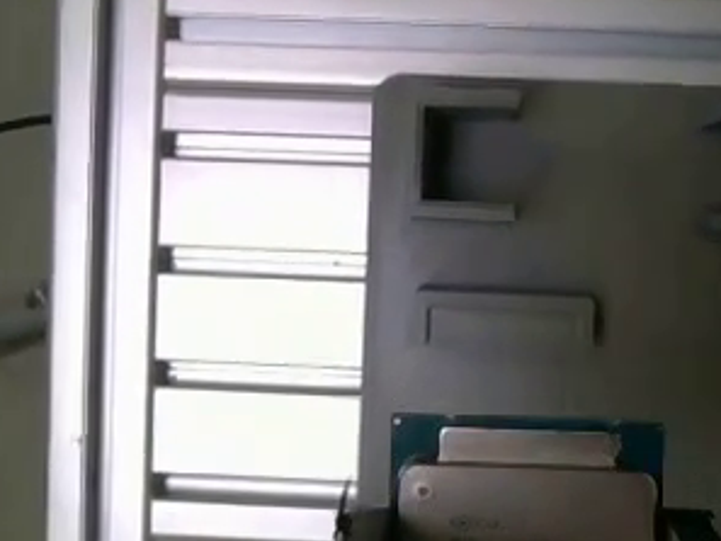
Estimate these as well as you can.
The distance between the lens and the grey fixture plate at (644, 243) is 31.1 cm.
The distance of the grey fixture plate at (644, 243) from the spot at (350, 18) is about 12.5 cm.
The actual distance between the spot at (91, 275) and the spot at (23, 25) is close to 97.9 cm.
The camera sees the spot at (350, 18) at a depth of 32.7 cm.
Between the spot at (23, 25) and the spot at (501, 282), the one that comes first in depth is the spot at (501, 282).
